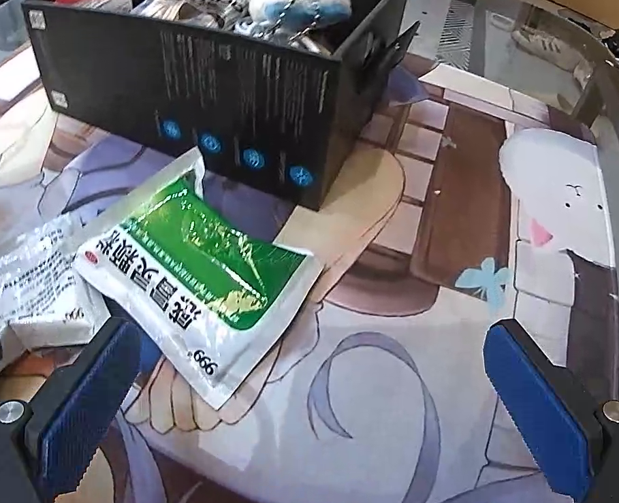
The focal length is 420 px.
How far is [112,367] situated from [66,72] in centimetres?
16.3

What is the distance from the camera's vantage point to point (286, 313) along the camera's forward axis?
14.4cm

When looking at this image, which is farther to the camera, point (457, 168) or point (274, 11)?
point (457, 168)

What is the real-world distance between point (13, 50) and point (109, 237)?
0.260 metres

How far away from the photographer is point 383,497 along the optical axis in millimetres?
116

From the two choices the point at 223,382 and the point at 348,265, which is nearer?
the point at 223,382

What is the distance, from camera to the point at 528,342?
93 millimetres

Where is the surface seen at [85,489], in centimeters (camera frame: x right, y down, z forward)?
(-7.2, 8.0, 10.6)

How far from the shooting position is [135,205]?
151 mm

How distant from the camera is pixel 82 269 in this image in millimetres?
140

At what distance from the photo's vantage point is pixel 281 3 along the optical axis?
0.142 m

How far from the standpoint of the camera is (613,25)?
66.50 inches

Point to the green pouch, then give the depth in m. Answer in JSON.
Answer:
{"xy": [197, 273], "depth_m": 0.140}

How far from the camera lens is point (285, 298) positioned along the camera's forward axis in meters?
0.145

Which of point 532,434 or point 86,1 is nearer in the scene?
point 532,434

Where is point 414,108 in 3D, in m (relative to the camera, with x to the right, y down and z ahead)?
(0.063, -0.084, 0.233)

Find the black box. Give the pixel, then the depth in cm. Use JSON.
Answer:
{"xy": [225, 96], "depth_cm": 14.9}

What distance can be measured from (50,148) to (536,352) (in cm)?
23.4

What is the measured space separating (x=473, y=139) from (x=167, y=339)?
19.2 cm
